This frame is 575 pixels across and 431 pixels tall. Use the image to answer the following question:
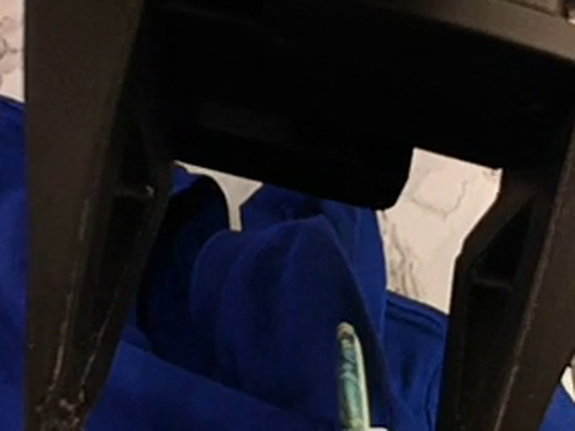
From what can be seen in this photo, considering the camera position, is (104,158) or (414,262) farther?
(414,262)

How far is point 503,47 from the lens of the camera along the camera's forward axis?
0.321 feet

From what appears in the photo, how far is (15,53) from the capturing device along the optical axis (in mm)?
339

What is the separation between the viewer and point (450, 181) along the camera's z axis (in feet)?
1.016

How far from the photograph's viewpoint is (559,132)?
0.102 metres

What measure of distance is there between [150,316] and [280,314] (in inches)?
2.71

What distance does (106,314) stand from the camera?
0.119m

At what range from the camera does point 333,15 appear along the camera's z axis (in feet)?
0.333

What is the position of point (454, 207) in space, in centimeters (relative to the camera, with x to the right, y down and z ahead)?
(7.4, -0.4, 30.2)

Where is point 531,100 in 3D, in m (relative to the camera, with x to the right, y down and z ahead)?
(0.039, -0.019, 0.106)

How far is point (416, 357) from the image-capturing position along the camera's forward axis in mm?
251

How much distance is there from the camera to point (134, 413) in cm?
22.1

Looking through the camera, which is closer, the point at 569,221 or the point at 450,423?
the point at 569,221

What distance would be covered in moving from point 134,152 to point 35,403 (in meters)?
0.047

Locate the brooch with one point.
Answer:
(357, 427)

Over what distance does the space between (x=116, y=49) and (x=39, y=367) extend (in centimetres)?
4.7

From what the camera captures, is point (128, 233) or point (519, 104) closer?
point (519, 104)
